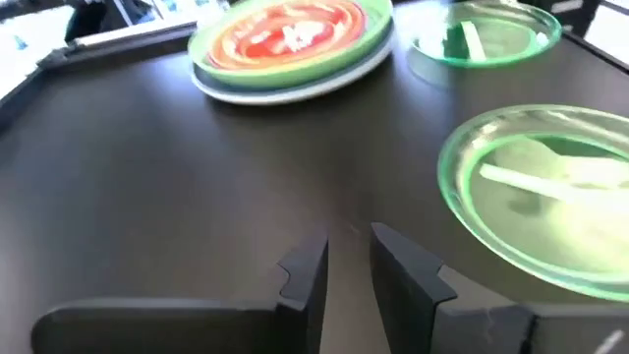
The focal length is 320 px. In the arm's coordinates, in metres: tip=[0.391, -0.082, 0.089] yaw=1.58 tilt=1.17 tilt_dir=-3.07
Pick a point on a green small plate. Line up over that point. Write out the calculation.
Green small plate: pixel (479, 33)
Spot straight below the gripper: (364, 343)
Error right in the picture ≈ 0.177 m
Error up in the picture ≈ 0.335 m
Picture right, in the arm's axes = (cos(yaw), sin(yaw)) = (cos(1.58), sin(1.58)) = (-0.009, 1.000)
Picture up, in the arm's axes = (-sin(yaw), cos(yaw)) = (-1.000, -0.009)
Move = error right × picture right + error up × picture up = 0.177 × (-0.009, 1.000) + 0.335 × (-1.000, -0.009) = (-0.337, 0.174) m
Target = tip + move = (0.391, -0.082) + (-0.337, 0.174) = (0.054, 0.092) m
Length of the move = √((-0.337)² + 0.174²) = 0.379 m
Lined up before the move (within 0.02 m)? 0.379 ≥ 0.02, so no
